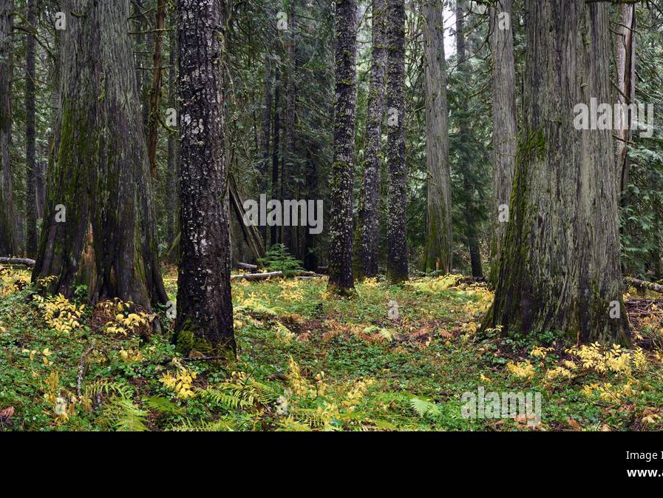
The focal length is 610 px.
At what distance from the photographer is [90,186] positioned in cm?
875

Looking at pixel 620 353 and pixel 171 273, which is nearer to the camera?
pixel 620 353

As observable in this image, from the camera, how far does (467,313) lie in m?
12.1

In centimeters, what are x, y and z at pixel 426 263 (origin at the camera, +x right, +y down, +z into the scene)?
(294, 46, 1933)

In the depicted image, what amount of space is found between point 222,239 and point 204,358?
133 centimetres

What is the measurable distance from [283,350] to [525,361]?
3280 mm

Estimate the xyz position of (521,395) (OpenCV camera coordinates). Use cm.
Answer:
(207, 160, 683)

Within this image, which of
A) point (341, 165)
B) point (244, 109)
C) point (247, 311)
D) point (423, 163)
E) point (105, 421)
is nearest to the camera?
point (105, 421)

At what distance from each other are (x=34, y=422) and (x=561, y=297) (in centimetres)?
665

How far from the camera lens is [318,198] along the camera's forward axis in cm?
2871

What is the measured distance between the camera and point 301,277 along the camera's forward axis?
19376mm

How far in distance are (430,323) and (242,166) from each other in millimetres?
12757

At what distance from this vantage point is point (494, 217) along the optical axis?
669 inches

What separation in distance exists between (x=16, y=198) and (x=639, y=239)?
28.5 meters

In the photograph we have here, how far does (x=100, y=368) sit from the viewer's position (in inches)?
251

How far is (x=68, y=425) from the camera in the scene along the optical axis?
15.5 feet

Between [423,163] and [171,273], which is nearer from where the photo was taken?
[171,273]

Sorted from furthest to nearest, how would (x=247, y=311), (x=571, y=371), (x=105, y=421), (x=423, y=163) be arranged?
(x=423, y=163), (x=247, y=311), (x=571, y=371), (x=105, y=421)

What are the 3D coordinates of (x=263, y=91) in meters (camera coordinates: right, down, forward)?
(-2.94, -6.78, 25.96)

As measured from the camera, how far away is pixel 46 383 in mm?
5558

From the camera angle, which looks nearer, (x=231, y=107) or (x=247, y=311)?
(x=247, y=311)

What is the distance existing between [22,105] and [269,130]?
1034 centimetres

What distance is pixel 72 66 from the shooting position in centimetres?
898
